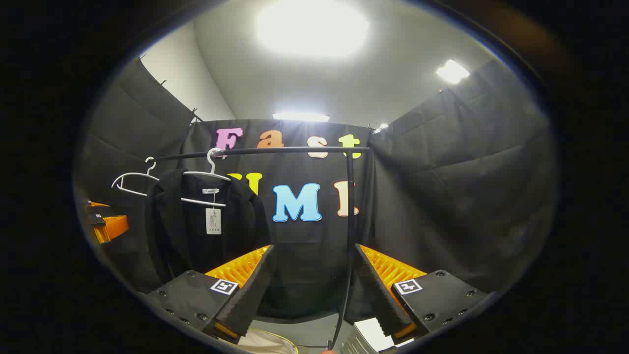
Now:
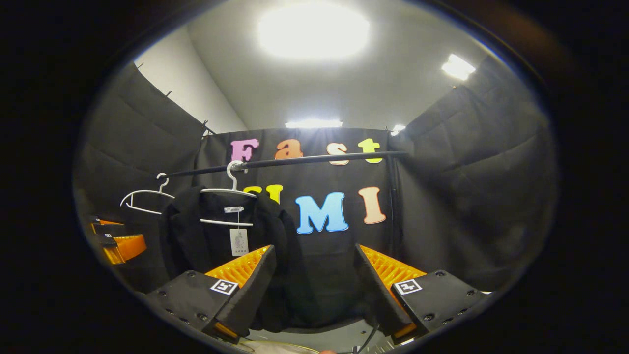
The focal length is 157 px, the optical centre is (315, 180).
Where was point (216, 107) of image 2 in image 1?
[207, 97]
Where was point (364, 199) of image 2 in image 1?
[339, 192]
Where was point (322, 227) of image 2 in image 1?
[296, 216]
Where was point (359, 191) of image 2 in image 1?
[335, 184]
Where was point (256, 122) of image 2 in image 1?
[245, 112]
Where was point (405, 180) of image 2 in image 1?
[380, 176]
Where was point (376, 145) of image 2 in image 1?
[356, 141]
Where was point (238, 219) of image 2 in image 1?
[214, 199]
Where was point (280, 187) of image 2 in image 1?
[259, 175]
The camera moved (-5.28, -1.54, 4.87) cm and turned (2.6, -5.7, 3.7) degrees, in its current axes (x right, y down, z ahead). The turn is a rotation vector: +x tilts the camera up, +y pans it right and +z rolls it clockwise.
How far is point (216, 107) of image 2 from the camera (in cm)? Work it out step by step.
Match in image 1: (207, 97)
Lens distortion: too large to triangulate
Estimated depth ≈ 211.3 cm
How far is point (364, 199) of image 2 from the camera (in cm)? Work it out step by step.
Match in image 1: (339, 192)
Lens distortion: small
Corrected for the turn = (339, 192) rotated by (-2.6, 5.7, -3.7) degrees = (356, 197)
Disparity in x = 356 - 364 = -8 px, too small to triangulate
Estimated depth ≈ 105.9 cm
